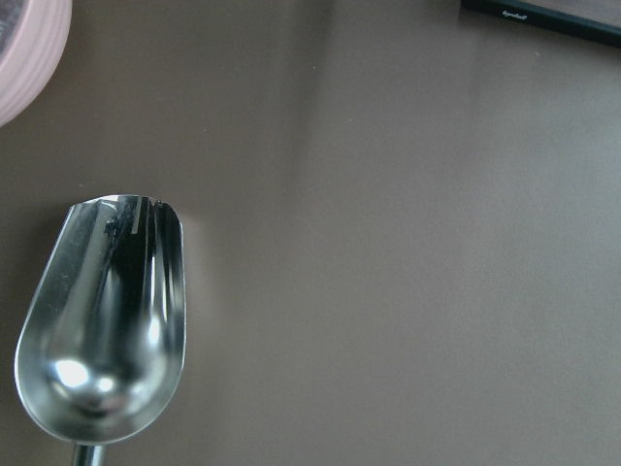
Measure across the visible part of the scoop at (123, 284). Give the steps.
Physical size: about 14.7 cm
Endpoints: (71, 441), (152, 199)
Size in the image = sqrt((152 - 71)^2 + (441 - 199)^2) = 255 px
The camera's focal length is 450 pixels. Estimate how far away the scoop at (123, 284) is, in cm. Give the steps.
Depth = focal length * physical size / size in the image = 450 * 14.7 / 255 = 25.9 cm
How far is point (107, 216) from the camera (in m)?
0.277
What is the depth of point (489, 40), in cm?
29.6
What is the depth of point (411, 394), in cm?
30.7
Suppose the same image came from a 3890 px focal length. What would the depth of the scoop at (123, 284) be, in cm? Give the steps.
Depth = focal length * physical size / size in the image = 3890 * 14.7 / 255 = 224.2 cm
